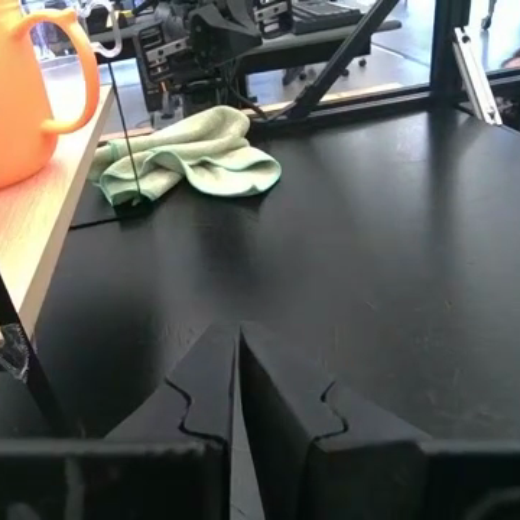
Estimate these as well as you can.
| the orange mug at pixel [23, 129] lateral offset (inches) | 3.8 left |
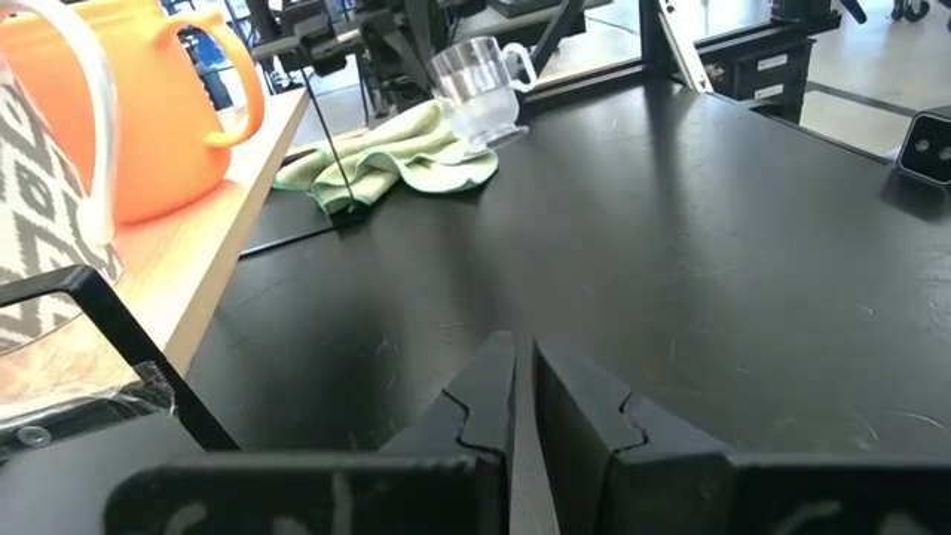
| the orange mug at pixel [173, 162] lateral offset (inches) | 6.1 left |
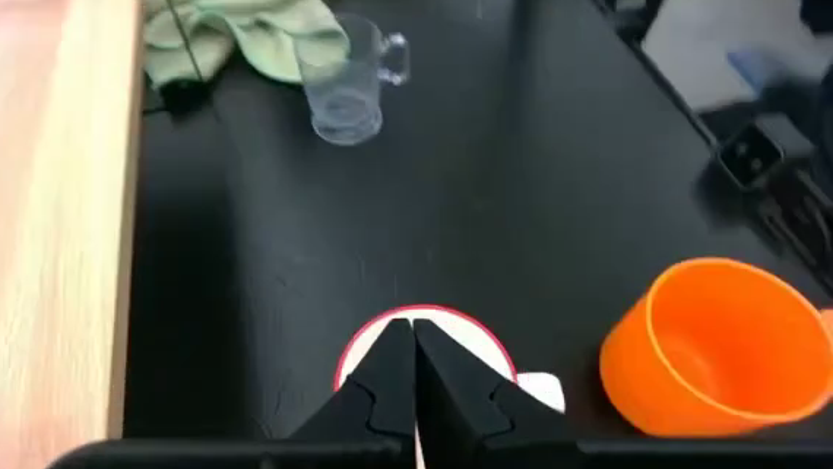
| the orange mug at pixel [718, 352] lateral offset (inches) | 8.4 right |
